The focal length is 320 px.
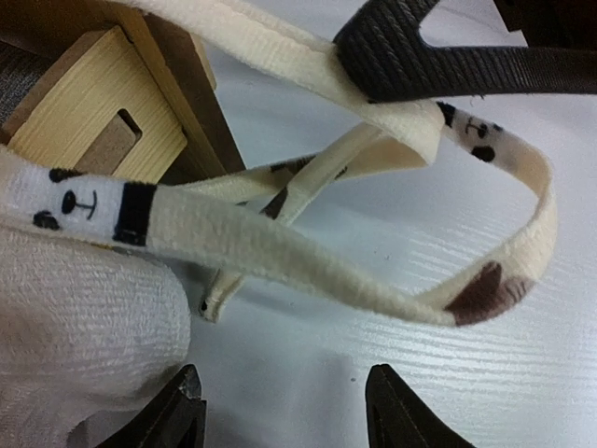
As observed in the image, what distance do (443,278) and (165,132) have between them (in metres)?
0.123

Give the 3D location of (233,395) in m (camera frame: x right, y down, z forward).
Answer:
(-0.023, 0.073, 0.117)

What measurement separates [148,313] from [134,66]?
63mm

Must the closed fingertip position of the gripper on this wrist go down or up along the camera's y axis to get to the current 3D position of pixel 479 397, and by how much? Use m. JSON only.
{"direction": "down", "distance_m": 0.024}

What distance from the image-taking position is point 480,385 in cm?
10.7

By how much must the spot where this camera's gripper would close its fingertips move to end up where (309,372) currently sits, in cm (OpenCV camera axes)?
(0.8, 0.9, 2.5)

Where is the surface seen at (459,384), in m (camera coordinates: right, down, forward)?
(0.072, 0.070, 0.109)

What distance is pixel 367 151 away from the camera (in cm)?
9.2

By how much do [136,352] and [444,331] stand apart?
11.6 cm

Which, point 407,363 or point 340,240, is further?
point 340,240

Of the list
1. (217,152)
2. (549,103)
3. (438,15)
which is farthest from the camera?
(438,15)

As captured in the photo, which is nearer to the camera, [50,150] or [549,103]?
[50,150]

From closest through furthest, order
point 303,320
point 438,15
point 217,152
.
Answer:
point 217,152 < point 303,320 < point 438,15

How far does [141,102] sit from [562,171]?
0.692 ft

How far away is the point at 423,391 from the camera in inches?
4.34

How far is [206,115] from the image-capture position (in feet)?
0.294

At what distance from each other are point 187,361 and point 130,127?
3.86 inches

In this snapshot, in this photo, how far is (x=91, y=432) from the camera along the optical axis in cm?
11.1

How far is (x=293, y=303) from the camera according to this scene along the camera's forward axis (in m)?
0.129

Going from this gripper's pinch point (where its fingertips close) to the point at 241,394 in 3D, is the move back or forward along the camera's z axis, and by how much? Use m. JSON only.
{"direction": "forward", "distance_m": 0.024}

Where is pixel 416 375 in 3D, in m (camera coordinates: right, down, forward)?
(0.052, 0.065, 0.113)

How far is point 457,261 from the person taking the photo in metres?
0.129

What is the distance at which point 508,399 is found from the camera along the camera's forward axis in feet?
0.336

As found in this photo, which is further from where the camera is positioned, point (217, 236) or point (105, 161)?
point (105, 161)

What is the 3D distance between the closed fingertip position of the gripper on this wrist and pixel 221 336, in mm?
44

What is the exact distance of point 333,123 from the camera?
0.161 meters

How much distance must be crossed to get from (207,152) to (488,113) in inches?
6.27
